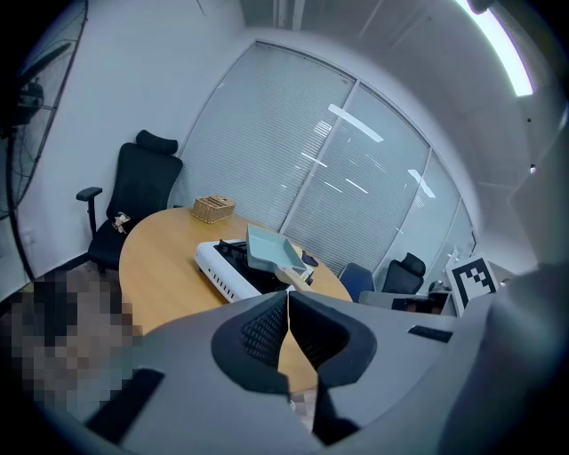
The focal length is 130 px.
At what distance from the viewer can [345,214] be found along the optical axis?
1031 millimetres

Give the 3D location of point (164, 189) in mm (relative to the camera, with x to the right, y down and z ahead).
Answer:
(-896, -271, 771)

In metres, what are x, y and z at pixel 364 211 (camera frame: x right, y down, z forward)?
(0.669, -0.130, 1.033)

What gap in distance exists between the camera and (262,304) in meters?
0.081

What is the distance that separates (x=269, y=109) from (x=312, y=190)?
707 millimetres

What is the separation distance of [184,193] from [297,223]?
954 mm

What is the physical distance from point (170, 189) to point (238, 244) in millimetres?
902

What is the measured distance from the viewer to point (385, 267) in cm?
117.8

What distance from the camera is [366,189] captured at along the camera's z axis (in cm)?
99.3

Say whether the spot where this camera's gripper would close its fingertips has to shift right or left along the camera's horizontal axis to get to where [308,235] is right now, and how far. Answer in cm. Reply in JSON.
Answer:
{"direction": "right", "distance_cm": 17.1}

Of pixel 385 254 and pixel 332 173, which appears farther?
pixel 385 254

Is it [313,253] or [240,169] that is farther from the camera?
[313,253]

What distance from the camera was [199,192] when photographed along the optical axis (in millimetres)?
934

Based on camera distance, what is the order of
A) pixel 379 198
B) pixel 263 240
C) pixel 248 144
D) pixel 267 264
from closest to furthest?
pixel 267 264, pixel 263 240, pixel 248 144, pixel 379 198

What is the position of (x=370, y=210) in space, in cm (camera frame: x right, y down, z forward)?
(72.4, -13.9, 103.3)

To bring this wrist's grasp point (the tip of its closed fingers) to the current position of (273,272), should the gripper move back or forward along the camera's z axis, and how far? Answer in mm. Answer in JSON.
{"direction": "forward", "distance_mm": 188}

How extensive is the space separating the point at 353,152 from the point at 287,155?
1.738 feet

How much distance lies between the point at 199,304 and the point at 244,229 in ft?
1.744

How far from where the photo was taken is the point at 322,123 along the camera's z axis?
0.860 meters

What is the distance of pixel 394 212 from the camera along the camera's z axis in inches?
41.38

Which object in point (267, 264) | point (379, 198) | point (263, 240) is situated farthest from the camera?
point (379, 198)

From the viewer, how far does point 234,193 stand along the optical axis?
95.2cm

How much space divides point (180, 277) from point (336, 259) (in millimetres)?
1120

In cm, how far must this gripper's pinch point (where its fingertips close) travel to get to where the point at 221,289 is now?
22.8

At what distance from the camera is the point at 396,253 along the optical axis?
45.38 inches

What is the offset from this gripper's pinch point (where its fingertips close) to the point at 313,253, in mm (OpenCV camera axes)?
(224, 175, 983)

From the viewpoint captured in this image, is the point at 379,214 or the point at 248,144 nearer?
the point at 248,144
